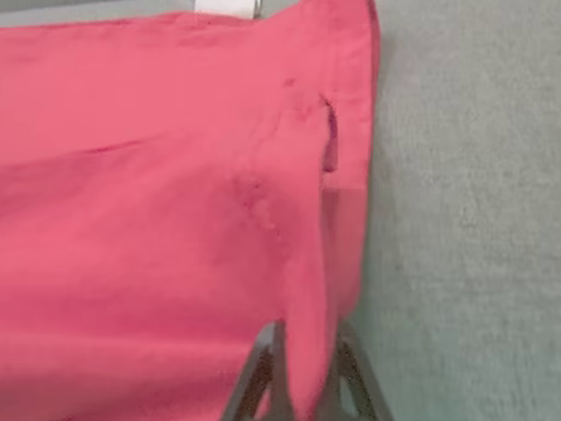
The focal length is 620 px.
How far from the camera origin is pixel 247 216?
150 mm

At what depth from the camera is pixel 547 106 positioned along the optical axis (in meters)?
0.22

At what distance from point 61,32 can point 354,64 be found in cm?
13.0

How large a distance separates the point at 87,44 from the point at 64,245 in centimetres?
13.4

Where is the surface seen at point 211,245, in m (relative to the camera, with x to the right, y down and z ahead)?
(-0.017, 0.009, 0.151)

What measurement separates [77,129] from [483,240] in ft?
0.46

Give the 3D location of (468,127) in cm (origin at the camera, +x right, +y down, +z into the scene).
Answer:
(6.3, -2.7, 21.1)

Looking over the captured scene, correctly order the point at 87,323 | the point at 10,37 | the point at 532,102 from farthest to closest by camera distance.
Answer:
the point at 10,37 > the point at 532,102 > the point at 87,323

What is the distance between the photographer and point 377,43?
9.48 inches

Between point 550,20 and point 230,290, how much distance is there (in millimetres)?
199

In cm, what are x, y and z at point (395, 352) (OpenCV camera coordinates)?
(2.9, 3.5, 15.1)

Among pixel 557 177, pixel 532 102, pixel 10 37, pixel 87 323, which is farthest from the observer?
pixel 10 37

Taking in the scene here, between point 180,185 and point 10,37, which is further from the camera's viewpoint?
point 10,37

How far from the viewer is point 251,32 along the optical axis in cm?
26.0

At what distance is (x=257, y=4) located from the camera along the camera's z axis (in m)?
0.29

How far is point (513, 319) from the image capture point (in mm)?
155

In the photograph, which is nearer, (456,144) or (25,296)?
(25,296)

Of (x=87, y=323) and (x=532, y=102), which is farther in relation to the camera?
(x=532, y=102)

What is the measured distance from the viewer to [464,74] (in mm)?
236

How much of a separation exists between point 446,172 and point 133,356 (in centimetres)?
11.2

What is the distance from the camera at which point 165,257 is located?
0.499 ft

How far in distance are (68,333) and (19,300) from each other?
16 millimetres

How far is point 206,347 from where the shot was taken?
0.453 ft
